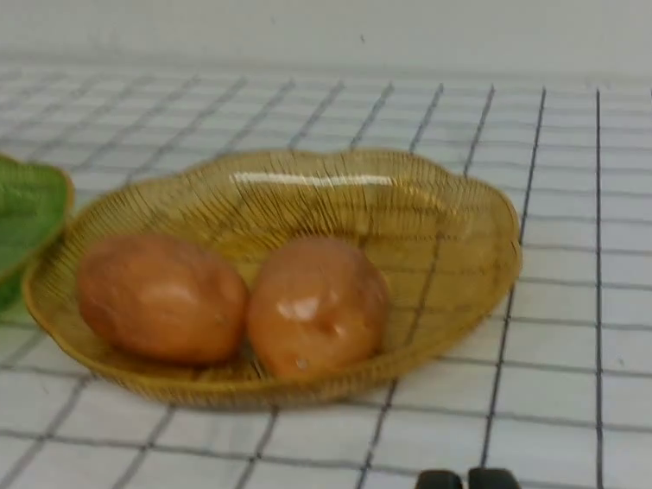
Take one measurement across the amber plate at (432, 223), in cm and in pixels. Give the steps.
Actual size ≈ 24.0 cm
Opposite edges: (23, 283), (518, 274)
Size in the image = √((518 − 23)² + (283 − 274)²) = 495 px
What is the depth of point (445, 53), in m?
0.749
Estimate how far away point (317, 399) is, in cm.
33.2
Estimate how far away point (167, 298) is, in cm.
34.6
